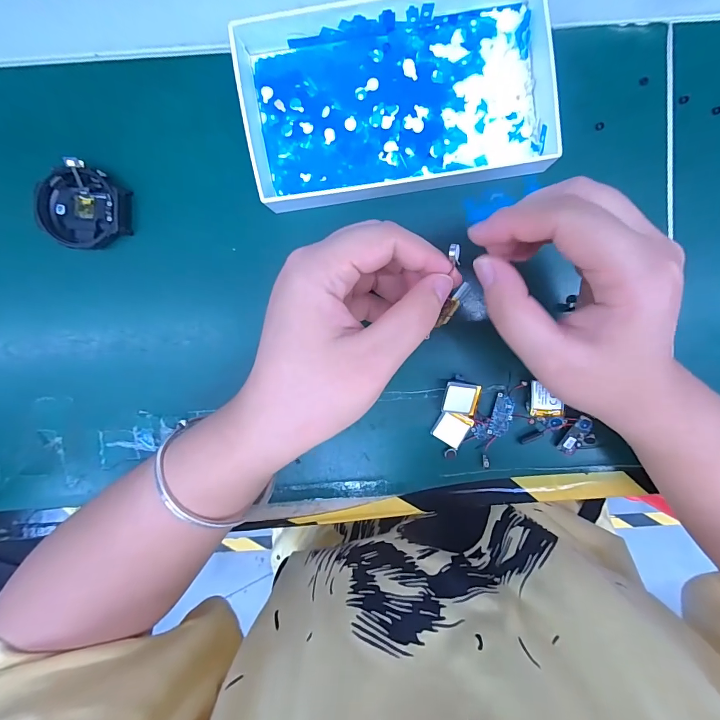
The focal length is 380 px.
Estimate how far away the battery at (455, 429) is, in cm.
25.4
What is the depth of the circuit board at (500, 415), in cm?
25.2
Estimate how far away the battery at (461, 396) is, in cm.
24.6
